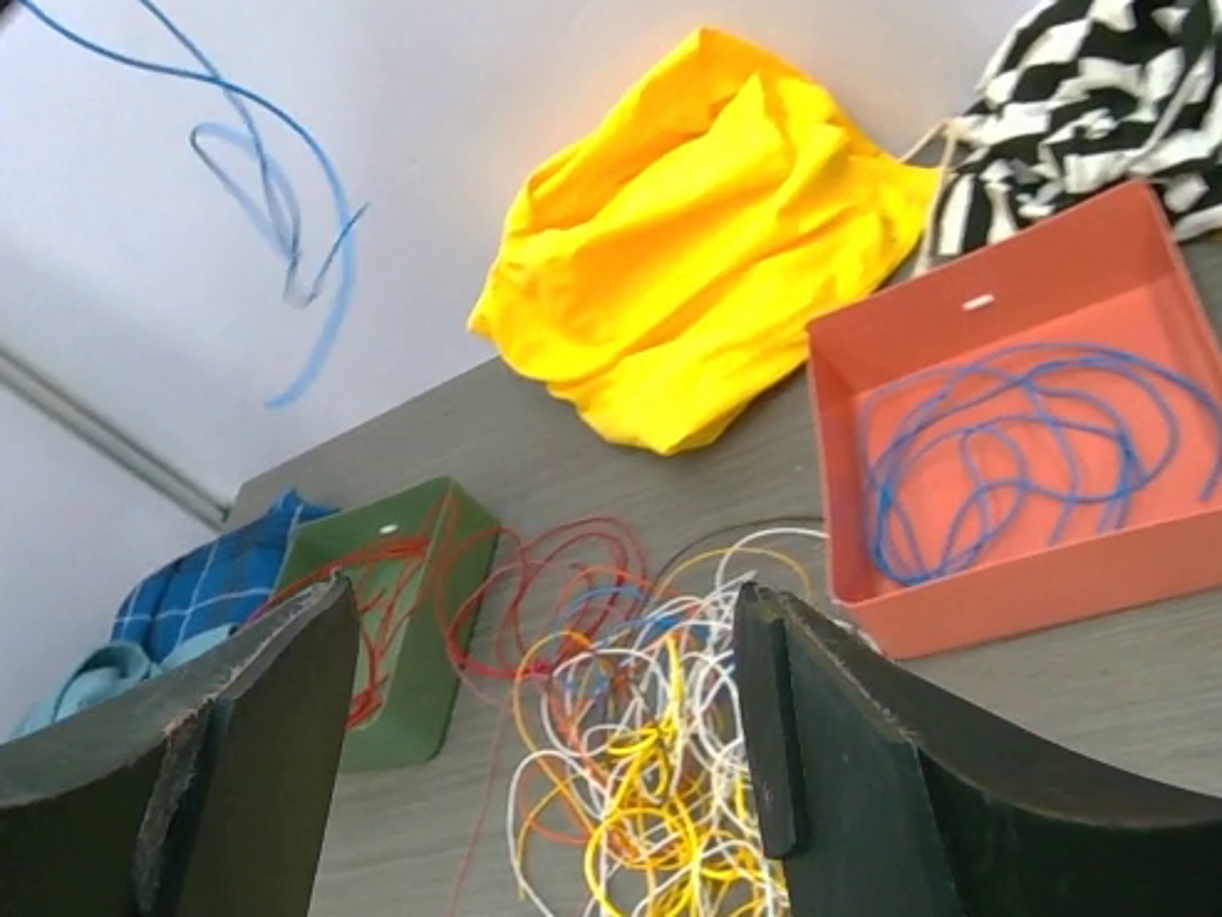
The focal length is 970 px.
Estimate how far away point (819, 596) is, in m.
0.531
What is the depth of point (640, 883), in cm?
48.7
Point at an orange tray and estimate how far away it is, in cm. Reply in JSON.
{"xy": [1096, 276], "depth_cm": 51.5}
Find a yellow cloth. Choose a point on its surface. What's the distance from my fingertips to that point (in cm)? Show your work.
Where the fingertips would meet: pixel (545, 617), depth ~ 14.9 cm
Yellow cloth: pixel (672, 251), depth ~ 66.3 cm
Ahead = object depth - fingertip depth = 66.3 - 14.9 = 51.4 cm
Right of the fingertips ~ 7.7 cm
Down from the fingertips ~ -18.7 cm
Distance = sqrt(ahead**2 + right**2 + down**2) = sqrt(51.4**2 + 7.7**2 + (-18.7)**2) = 55.2 cm
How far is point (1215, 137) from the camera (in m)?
0.469
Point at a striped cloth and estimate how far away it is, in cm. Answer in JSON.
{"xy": [1151, 68], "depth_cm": 48.1}
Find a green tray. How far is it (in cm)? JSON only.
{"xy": [402, 734], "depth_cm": 62.1}
